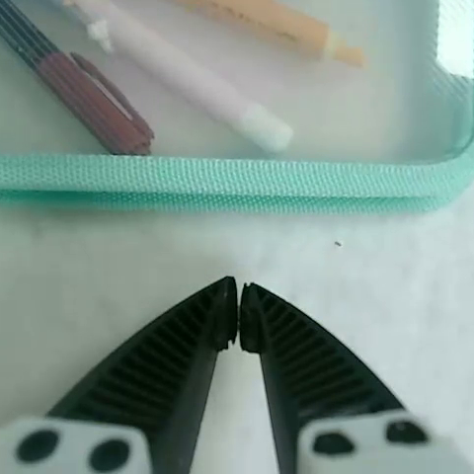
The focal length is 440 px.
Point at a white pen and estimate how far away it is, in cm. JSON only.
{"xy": [112, 27], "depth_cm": 15.1}
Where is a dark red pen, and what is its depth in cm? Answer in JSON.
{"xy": [75, 79], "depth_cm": 14.6}
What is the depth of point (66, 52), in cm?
15.2
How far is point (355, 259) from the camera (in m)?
0.161
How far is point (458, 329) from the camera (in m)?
0.164
